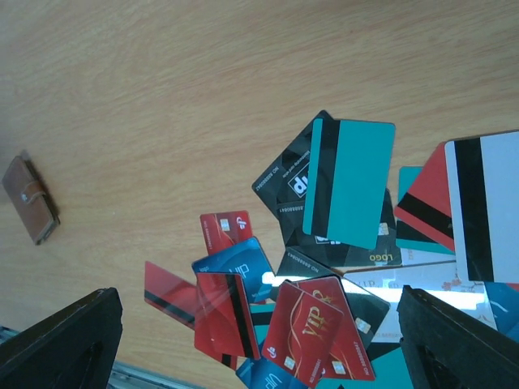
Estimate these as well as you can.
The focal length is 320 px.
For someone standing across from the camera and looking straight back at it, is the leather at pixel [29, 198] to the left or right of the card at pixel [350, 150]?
Right
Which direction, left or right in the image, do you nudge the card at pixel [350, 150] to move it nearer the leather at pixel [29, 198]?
Left
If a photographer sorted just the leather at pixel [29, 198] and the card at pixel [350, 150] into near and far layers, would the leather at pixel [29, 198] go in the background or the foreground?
The background
